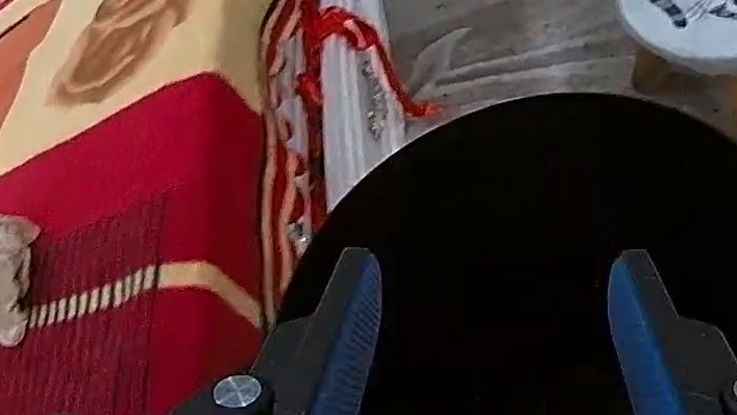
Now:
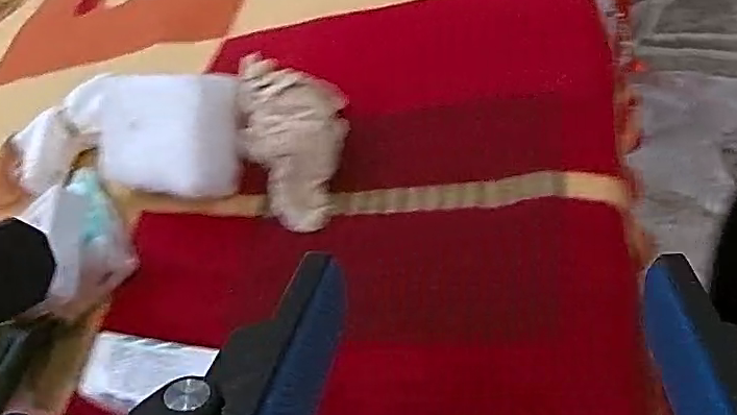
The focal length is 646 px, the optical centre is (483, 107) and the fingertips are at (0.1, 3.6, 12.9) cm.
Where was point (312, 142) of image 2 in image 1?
[2, 271]
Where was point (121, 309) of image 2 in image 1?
out of view
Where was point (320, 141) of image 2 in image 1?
[8, 270]
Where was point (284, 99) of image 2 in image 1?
out of view
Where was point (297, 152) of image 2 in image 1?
out of view
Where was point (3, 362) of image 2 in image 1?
out of view
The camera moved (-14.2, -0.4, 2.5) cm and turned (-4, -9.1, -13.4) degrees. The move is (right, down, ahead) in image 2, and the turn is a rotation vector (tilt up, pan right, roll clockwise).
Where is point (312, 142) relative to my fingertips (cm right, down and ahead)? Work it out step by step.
Match in image 1: (2, 271)
Lens distortion: too large to triangulate
Depth: about 26.7 cm
Right of the camera: about -7.3 cm
Down from the camera: about 1.5 cm
Offset = (right, down, depth) - fingertips = (-7.3, 1.5, 26.7) - (0.1, 3.6, 12.9) = (-7.4, -2.1, 13.8) cm
Between the fingers? no
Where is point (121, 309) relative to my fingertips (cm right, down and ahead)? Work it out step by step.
Match in image 1: out of view, so can't triangulate
Depth: about 26.0 cm
Right of the camera: about -17.1 cm
Down from the camera: about 9.6 cm
Offset = (right, down, depth) - fingertips = (-17.1, 9.6, 26.0) - (0.1, 3.6, 12.9) = (-17.2, 6.0, 13.1) cm
Between the fingers? no
